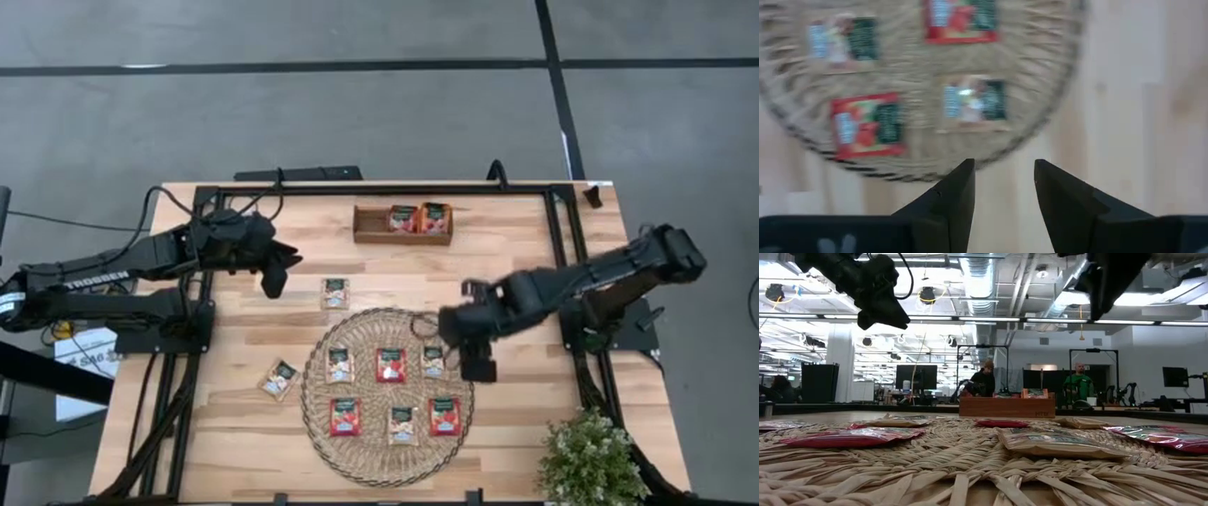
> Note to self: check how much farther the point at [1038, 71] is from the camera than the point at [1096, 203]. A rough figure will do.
19 centimeters
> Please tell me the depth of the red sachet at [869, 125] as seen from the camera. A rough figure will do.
25 centimeters
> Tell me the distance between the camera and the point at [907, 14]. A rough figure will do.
24 centimeters
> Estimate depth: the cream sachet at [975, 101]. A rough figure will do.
25 centimeters
